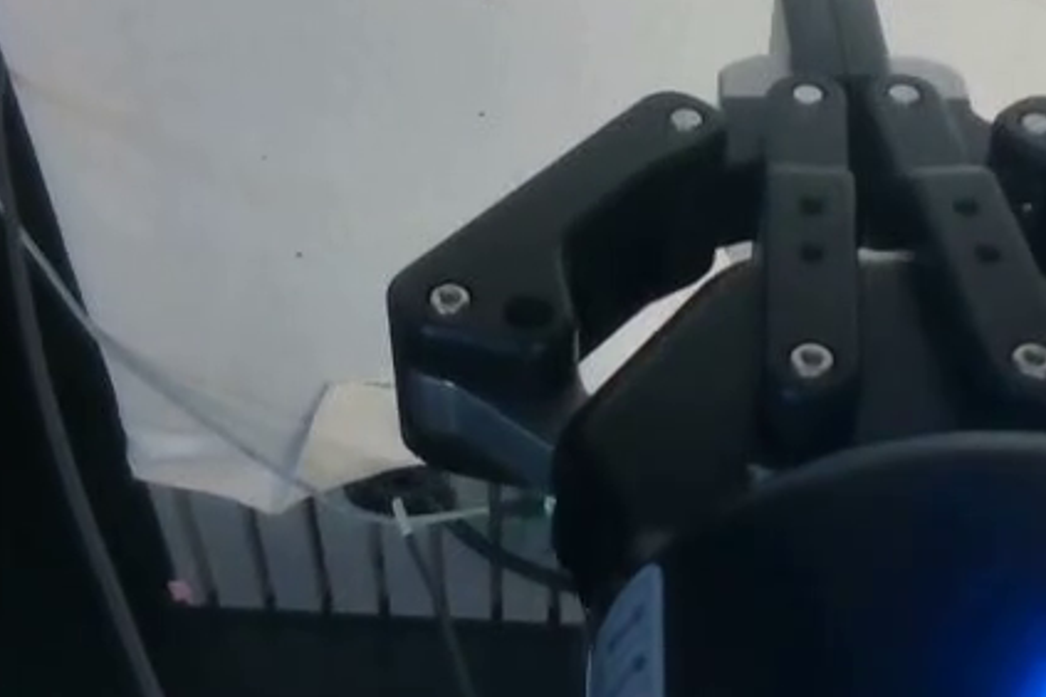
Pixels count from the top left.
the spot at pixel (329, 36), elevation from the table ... 0 cm
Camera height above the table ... 51 cm
